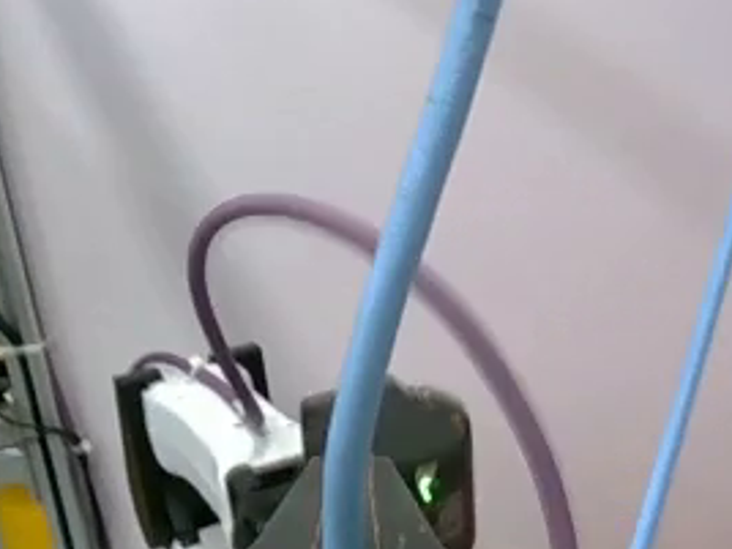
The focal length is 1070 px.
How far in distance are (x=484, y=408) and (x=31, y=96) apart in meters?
0.413

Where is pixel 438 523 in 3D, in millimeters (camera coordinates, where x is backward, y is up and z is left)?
(-339, -80, -23)

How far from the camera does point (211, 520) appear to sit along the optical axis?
639 mm

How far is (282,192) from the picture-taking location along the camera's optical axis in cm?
79.1

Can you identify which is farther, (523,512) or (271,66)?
(523,512)

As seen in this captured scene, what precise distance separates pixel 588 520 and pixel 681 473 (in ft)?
0.269

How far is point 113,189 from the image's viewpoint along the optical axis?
0.804 metres

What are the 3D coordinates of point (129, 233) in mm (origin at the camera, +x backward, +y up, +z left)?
(-812, 30, 179)

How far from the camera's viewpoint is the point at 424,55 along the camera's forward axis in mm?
753

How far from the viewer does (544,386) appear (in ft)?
2.684

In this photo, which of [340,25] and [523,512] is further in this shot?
[523,512]

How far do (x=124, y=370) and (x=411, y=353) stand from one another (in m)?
0.229

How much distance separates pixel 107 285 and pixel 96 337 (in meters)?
0.045

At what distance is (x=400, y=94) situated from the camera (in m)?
0.762

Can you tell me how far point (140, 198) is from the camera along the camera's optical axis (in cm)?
80.4

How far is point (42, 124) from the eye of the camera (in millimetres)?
795

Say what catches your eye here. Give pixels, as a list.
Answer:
- blue hanger (441, 129)

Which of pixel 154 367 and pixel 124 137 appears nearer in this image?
pixel 154 367
